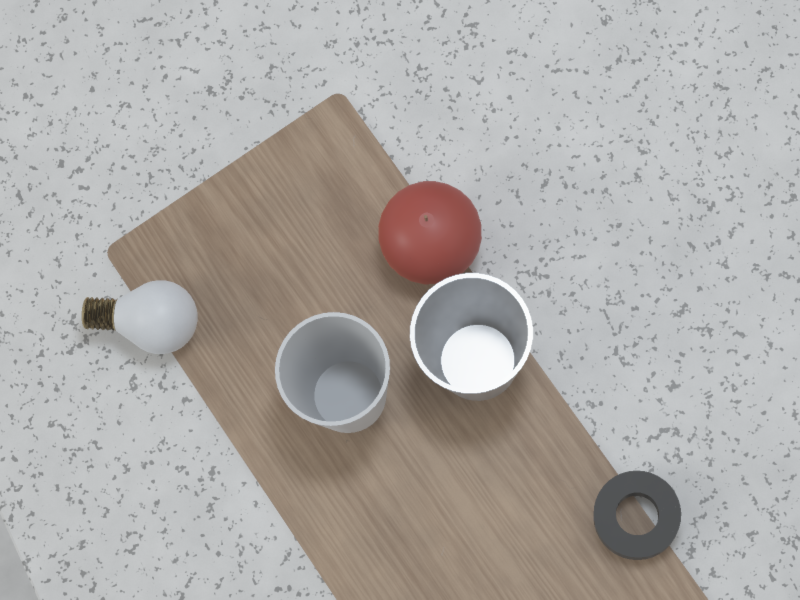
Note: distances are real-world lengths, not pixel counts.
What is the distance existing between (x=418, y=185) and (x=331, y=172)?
0.329ft

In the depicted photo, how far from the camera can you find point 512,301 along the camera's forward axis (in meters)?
1.465

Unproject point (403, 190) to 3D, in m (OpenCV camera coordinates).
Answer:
(0.003, -0.084, 1.526)

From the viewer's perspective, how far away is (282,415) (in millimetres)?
1552

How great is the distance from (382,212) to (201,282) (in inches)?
6.32

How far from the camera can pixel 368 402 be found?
5.068 feet

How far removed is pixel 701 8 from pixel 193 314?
473 mm

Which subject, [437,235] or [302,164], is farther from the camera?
[302,164]

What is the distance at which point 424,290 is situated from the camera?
156.5 centimetres

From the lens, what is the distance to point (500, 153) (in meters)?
1.588

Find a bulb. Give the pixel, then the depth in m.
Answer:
(146, 316), 1.522 m

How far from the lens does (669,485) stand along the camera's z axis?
4.906 feet

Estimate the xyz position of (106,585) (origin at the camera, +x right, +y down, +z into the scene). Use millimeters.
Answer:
(-225, 219, 1536)

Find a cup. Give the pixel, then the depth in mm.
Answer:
(471, 335), 1550 mm

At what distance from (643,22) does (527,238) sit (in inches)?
7.91

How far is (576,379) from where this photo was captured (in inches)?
60.69

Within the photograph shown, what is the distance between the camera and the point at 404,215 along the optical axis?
1507 millimetres
